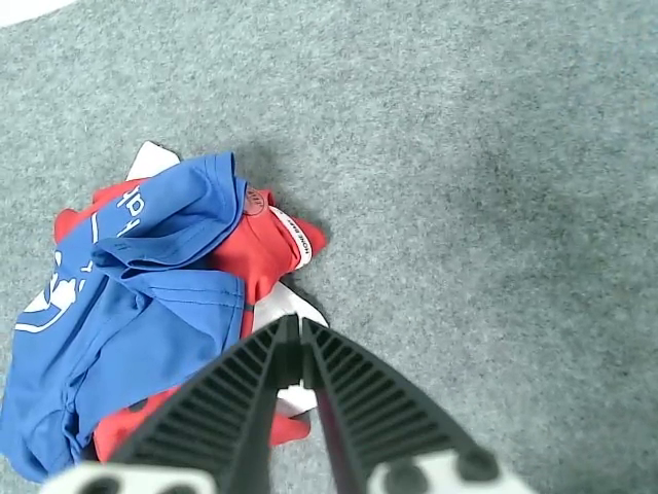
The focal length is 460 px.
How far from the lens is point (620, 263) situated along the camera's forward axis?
27.3cm

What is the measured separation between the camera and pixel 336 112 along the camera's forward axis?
0.34 m

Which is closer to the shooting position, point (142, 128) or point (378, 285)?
point (378, 285)

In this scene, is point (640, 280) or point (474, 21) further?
point (474, 21)

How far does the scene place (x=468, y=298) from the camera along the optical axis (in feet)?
0.96

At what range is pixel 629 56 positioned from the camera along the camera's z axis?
0.956 feet

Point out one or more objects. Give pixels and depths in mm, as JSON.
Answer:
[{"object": "blue shirt", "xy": [135, 320], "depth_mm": 277}, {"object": "red shirt", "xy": [269, 246], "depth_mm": 279}]

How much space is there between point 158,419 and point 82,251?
27.8 centimetres

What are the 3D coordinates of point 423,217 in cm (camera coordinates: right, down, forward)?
(6.4, -2.0, 30.9)

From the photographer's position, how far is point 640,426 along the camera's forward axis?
25.7 cm

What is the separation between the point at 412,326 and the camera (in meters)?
0.30

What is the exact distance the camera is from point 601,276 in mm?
275

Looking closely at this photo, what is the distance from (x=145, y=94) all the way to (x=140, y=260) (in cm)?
19.8

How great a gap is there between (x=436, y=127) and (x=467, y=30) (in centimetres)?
7.2

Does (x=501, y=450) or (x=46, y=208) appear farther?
(x=46, y=208)

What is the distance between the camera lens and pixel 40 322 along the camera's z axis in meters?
0.34

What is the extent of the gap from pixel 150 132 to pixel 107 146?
0.04m

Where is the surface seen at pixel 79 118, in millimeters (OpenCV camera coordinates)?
(-216, -113, 408)
